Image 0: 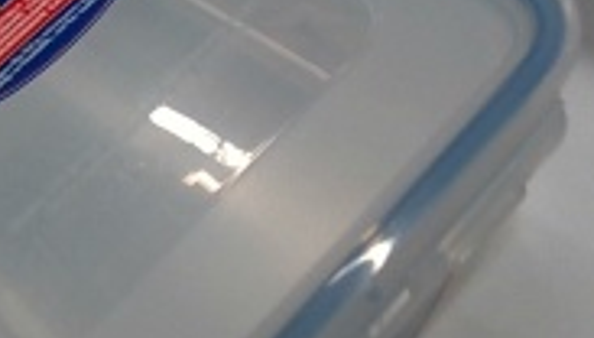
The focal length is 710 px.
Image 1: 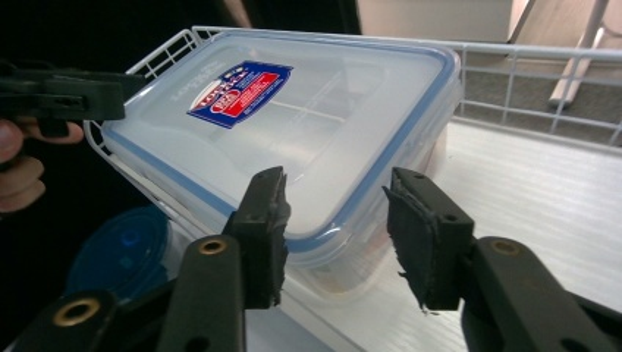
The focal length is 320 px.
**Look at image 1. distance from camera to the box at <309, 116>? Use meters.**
0.139

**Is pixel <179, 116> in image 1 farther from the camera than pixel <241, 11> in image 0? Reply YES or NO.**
YES.

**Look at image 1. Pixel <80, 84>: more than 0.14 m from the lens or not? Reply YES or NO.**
YES.

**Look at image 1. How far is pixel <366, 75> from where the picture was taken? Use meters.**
0.147

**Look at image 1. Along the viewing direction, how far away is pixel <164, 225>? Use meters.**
0.430

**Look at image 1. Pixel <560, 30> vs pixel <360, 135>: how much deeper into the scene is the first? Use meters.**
1.295

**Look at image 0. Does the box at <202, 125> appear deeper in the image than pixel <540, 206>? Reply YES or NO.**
NO.

